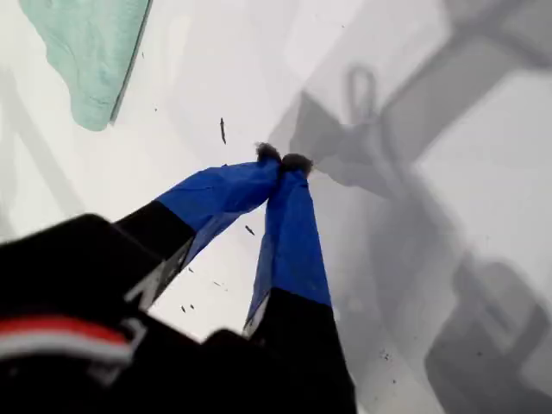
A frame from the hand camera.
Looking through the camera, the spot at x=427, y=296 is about 5.6 inches away.
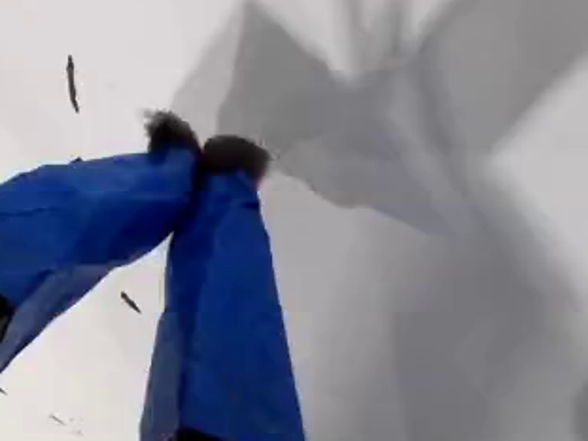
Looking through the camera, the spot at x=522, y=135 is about 5.3 inches away.
